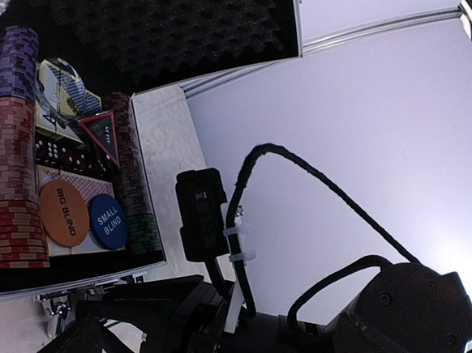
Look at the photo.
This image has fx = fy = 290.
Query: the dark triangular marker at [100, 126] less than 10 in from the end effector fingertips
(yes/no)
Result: Yes.
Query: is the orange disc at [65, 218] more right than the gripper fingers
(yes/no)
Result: No.
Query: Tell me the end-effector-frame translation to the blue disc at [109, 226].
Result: The TCP reaches the blue disc at [109, 226] after a tool-frame translation of 8.7 cm left, 3.6 cm down and 12.9 cm forward.
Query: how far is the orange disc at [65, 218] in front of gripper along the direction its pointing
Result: Depth-wise, along the approach, the orange disc at [65, 218] lies in front of the fingers by 9.2 cm.
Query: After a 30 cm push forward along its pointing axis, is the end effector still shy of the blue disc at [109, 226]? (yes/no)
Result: No.
